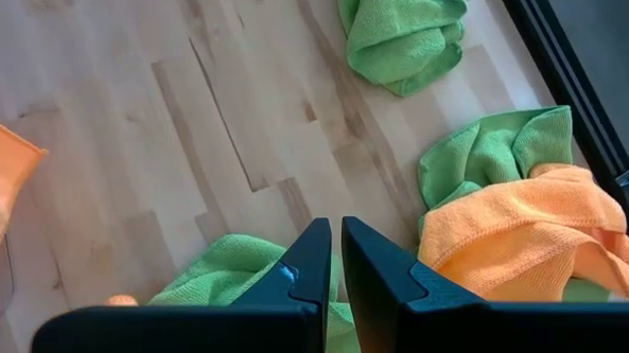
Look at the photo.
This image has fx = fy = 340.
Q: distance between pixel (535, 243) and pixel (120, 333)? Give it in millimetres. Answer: around 314 millimeters
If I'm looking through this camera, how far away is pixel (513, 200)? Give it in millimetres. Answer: around 298 millimeters
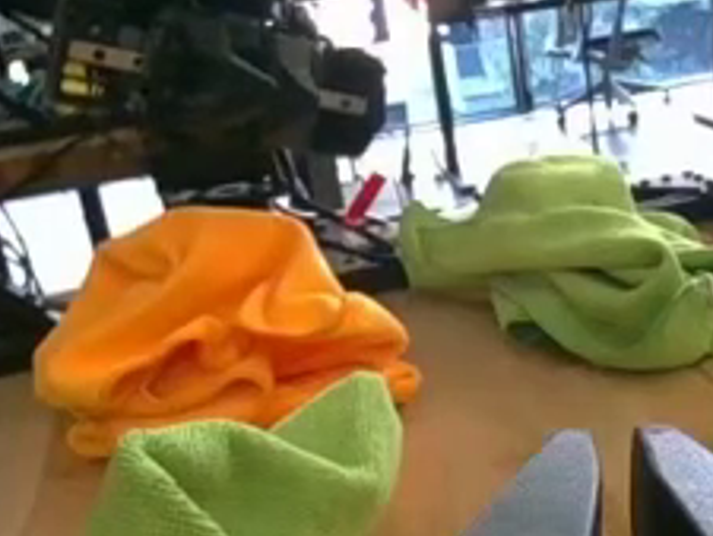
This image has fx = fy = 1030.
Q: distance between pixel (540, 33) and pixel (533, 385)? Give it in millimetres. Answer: around 3703 millimeters
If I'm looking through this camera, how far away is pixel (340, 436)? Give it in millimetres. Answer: around 375 millimeters
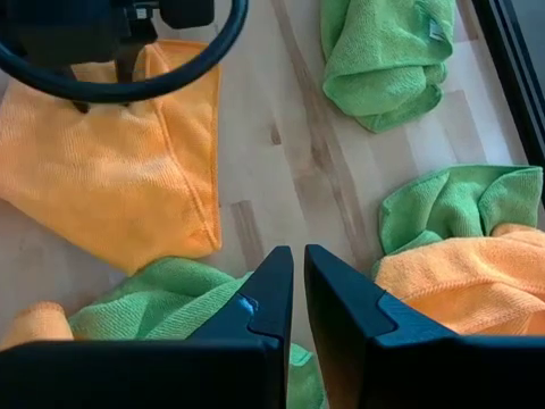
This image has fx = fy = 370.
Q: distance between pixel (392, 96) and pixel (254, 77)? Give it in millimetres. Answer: around 131 millimeters
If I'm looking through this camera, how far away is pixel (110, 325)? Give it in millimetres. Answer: around 254 millimeters
